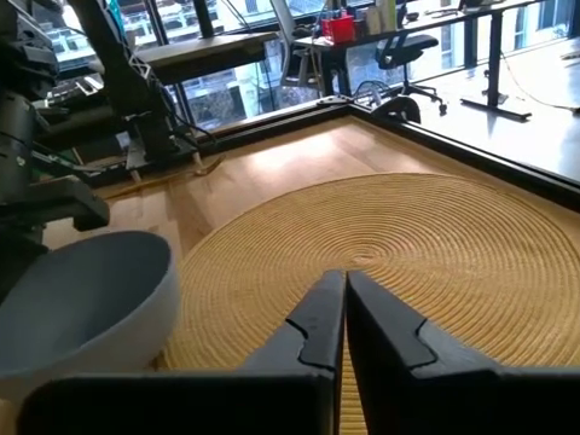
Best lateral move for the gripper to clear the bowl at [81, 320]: right.
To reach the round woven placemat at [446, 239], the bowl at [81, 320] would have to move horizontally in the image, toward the right.
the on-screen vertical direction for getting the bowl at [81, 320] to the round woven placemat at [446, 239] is up
